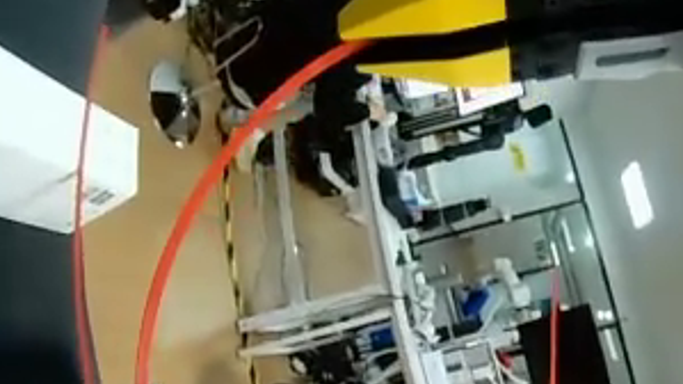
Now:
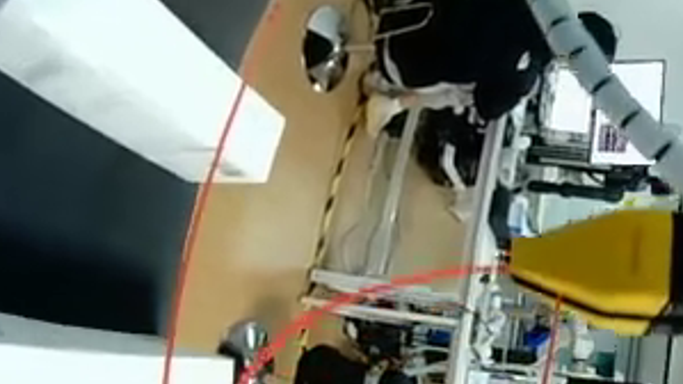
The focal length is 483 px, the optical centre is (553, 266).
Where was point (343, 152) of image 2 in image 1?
[225, 195]
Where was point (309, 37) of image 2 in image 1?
[155, 98]
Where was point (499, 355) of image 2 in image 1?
[445, 333]
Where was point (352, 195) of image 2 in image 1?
[249, 235]
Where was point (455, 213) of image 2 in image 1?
[352, 217]
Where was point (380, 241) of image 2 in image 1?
[291, 269]
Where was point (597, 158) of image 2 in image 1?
[466, 110]
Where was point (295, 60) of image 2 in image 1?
[149, 123]
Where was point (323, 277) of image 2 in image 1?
[251, 324]
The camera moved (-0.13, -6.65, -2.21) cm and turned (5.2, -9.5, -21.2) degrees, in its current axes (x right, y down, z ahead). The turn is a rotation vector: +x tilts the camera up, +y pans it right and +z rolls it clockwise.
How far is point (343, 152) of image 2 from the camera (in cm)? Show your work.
Match in image 1: (225, 195)
Lens distortion: too large to triangulate
Depth by eye ≈ 204.2 cm
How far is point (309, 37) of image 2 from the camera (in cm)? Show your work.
Match in image 1: (155, 98)
Lens distortion: too large to triangulate
Depth by eye ≈ 156.2 cm
